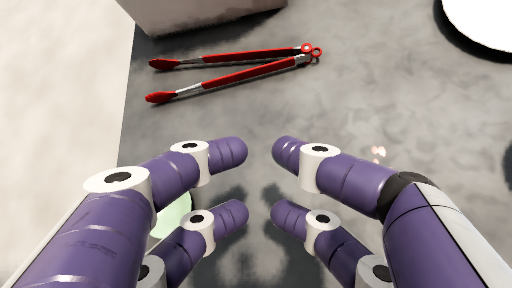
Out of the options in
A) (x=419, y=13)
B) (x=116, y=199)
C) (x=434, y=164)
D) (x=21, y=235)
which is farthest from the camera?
(x=21, y=235)

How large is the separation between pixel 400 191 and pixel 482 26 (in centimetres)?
34.8

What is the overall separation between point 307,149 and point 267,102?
207 millimetres

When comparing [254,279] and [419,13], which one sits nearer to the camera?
[254,279]

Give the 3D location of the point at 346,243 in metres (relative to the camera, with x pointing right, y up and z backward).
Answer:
(0.059, -0.064, -0.152)

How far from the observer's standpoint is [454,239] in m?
0.07

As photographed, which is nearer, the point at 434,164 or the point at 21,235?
the point at 434,164

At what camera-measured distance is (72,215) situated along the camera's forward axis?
8.4cm

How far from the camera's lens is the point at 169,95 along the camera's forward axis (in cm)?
37.1

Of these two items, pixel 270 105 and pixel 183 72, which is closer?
pixel 270 105

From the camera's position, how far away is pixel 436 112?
290mm

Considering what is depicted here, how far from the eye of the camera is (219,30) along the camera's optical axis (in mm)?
406

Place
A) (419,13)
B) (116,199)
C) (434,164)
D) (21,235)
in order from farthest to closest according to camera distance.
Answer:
(21,235) > (419,13) > (434,164) > (116,199)

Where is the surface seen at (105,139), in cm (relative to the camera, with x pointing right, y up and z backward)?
(-85.3, 2.5, -132.7)

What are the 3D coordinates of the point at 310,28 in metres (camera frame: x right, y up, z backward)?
(0.085, 0.180, -0.365)

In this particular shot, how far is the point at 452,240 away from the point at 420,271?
0.047 feet

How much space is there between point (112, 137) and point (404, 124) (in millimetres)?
1428

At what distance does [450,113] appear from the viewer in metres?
0.29

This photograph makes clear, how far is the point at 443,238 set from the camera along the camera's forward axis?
7.0 cm

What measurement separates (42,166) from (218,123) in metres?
1.59

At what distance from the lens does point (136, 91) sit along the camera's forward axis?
41.2cm

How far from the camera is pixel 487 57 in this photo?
29.4cm

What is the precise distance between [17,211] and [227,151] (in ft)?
5.95
